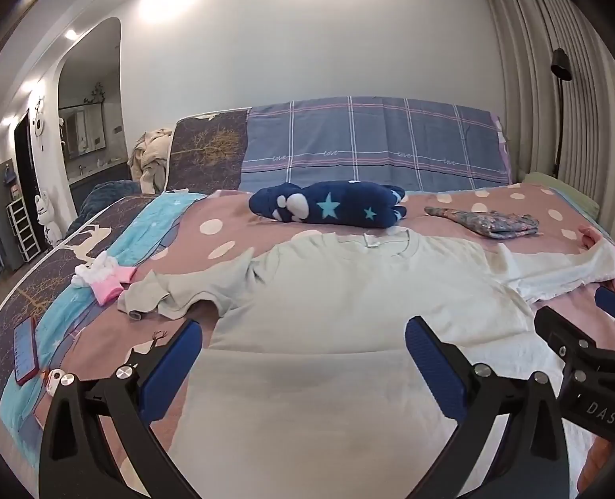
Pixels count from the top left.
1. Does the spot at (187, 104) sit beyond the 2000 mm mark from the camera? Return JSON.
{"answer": false}
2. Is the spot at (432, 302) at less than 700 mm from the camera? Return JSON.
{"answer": true}
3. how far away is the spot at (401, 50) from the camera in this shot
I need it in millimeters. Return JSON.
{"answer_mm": 1014}
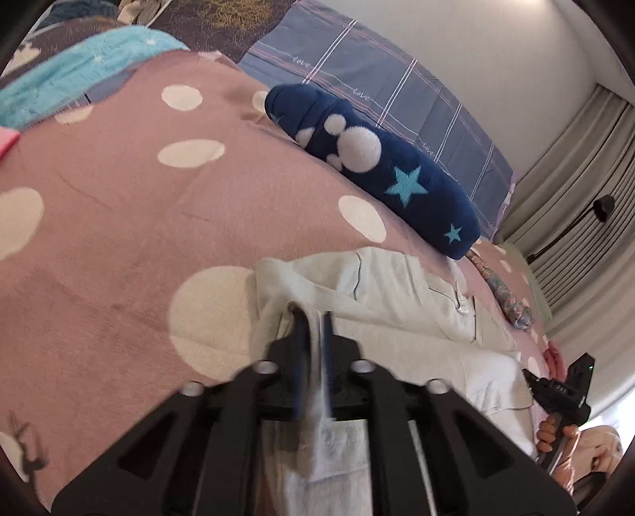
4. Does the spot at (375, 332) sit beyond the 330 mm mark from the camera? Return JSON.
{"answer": false}
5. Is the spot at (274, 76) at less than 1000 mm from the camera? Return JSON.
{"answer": true}
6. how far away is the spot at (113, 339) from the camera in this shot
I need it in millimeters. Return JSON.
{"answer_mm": 80}
